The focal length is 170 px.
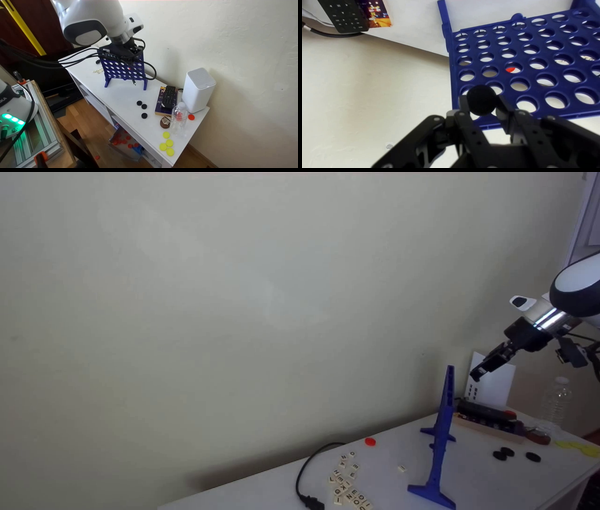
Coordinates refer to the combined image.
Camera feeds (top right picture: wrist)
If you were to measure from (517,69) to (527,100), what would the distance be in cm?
5.9

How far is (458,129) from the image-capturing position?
11.1 centimetres

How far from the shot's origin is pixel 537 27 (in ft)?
0.969

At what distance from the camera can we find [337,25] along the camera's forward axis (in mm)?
296

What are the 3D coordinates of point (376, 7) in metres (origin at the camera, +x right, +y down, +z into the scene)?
(-0.133, -0.136, 0.302)

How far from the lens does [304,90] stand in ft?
1.044

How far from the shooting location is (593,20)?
0.280m

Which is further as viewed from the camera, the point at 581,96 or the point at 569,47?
the point at 569,47

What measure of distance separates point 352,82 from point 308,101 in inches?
3.08

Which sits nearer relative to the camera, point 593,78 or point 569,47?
point 593,78

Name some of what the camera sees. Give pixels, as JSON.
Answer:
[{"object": "black ring", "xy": [481, 99]}]

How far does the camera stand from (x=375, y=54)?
414 mm

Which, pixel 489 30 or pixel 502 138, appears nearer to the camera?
pixel 489 30

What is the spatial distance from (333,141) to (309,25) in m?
0.234

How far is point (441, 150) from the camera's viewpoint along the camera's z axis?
12.0cm

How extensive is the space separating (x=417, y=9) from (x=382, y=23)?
0.073 metres

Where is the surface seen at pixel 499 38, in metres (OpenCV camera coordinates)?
(0.084, -0.082, 0.302)

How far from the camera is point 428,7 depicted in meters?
0.336
